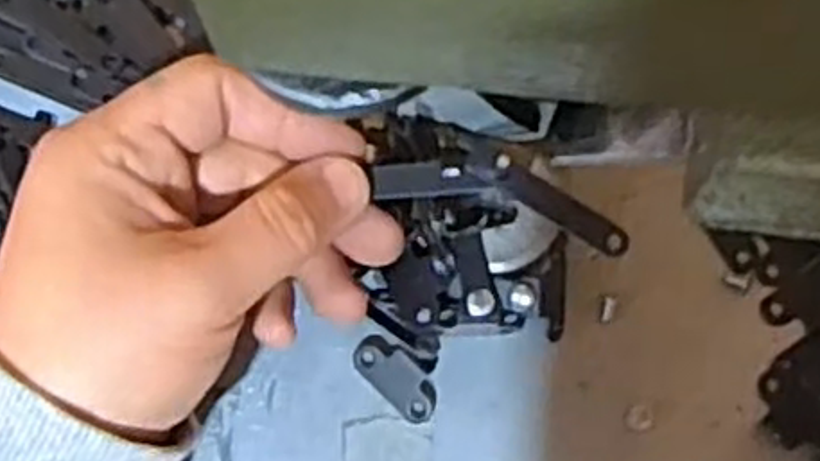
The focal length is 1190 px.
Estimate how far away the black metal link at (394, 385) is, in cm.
35.2
